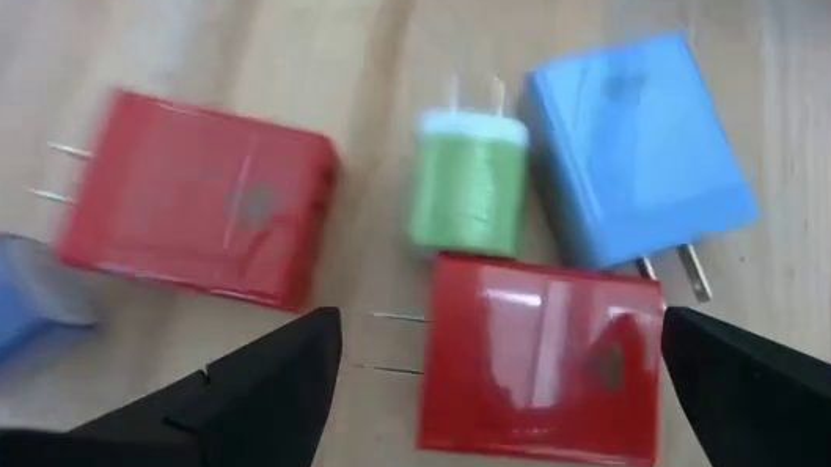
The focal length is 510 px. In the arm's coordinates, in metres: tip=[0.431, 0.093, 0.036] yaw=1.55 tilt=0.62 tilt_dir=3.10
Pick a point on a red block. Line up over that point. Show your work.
Red block: at (545, 334)
Going straight down, the gripper lands at: (499, 328)
Offset right in the picture: about 0.010 m
Offset up in the picture: about -0.001 m
Picture right, in the arm's axes = (cos(yaw), sin(yaw)) = (cos(1.55), sin(1.55)) = (0.021, 1.000)
Picture up, in the arm's axes = (-sin(yaw), cos(yaw)) = (-1.000, 0.021)
Move = offset right * picture right + offset up * picture up = 0.010 * (0.021, 1.000) + (-0.001) * (-1.000, 0.021) = (0.001, 0.010) m
Goal = tip + move = (0.431, 0.093) + (0.001, 0.010) = (0.432, 0.103) m
Distance to move = sqrt(0.001^2 + 0.010^2) = 0.010 m
Lined up before moving (within 0.02 m)? 0.010 < 0.02, so yes
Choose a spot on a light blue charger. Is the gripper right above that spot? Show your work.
Light blue charger: at (640, 176)
Going straight down, the gripper lands at: (499, 328)
Offset right in the picture: about 0.034 m
Offset up in the picture: about 0.036 m
Picture right, in the arm's axes = (cos(yaw), sin(yaw)) = (cos(1.55), sin(1.55)) = (0.021, 1.000)
Picture up, in the arm's axes = (-sin(yaw), cos(yaw)) = (-1.000, 0.021)
Move = offset right * picture right + offset up * picture up = 0.034 * (0.021, 1.000) + 0.036 * (-1.000, 0.021) = (-0.035, 0.035) m
Goal = tip + move = (0.431, 0.093) + (-0.035, 0.035) = (0.396, 0.128) m
Distance to move = sqrt((-0.035)^2 + 0.035^2) = 0.049 m
Lined up (within 0.02 m)? 0.049 >= 0.02, so no
